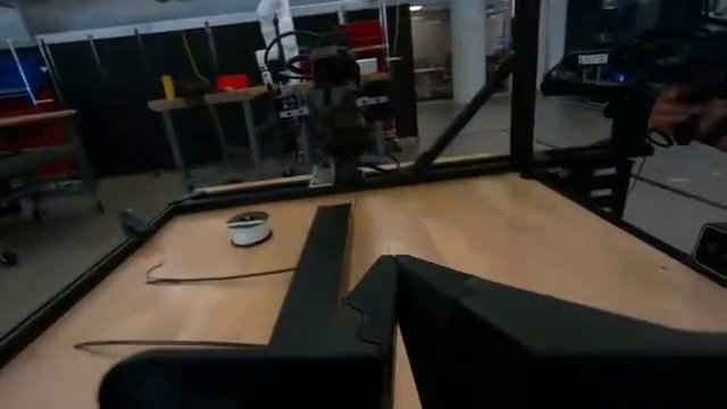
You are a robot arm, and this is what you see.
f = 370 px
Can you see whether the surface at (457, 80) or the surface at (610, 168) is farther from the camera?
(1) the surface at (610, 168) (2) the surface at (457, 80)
2
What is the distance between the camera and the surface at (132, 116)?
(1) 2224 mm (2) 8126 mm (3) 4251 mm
3
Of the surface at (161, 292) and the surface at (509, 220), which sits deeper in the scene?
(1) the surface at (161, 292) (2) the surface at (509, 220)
2
